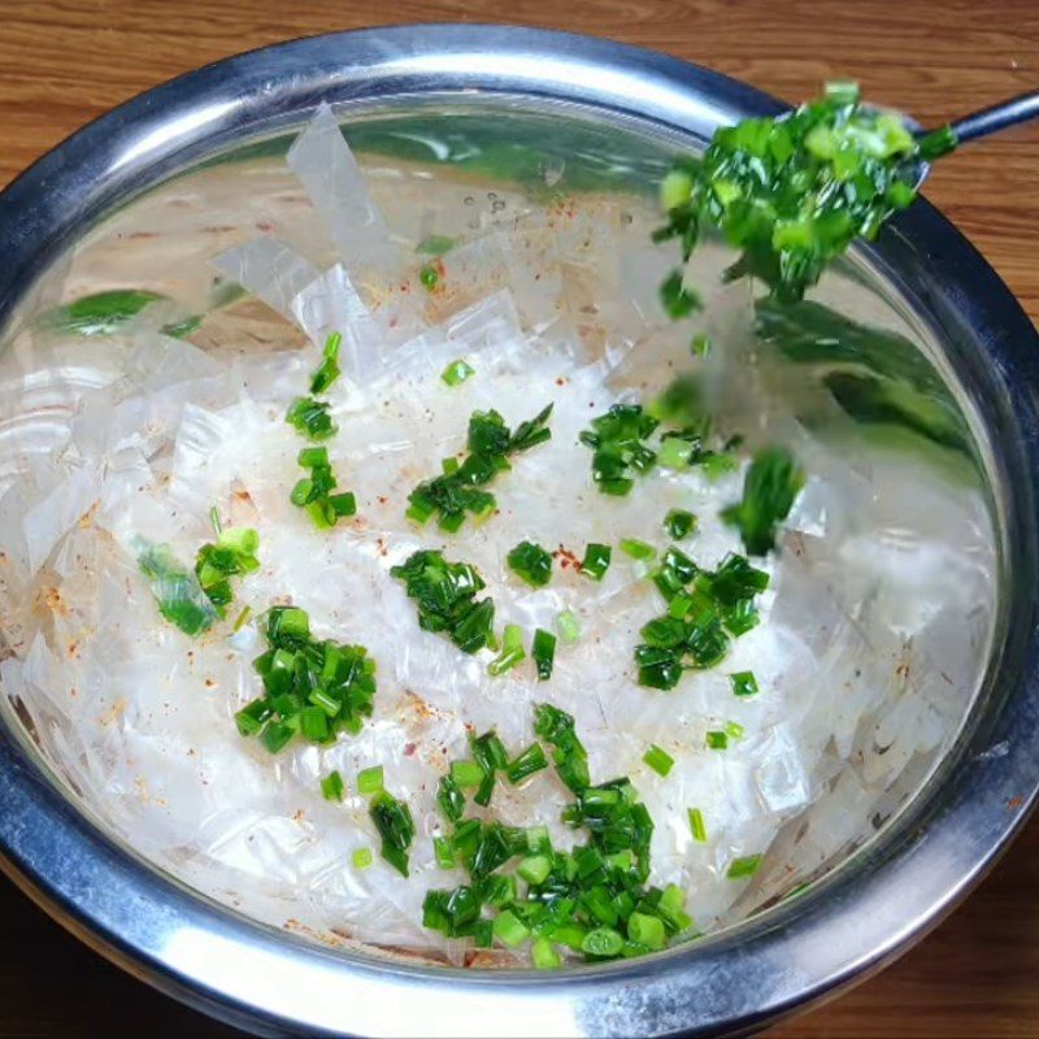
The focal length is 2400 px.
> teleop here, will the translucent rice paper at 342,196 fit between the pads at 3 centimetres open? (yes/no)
Yes
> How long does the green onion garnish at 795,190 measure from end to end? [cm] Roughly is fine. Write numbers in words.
Seven centimetres
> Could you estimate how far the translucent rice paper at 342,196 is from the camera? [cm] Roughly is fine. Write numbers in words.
Sixty-four centimetres
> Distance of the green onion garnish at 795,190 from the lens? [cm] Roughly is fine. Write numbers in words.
Fifty-seven centimetres
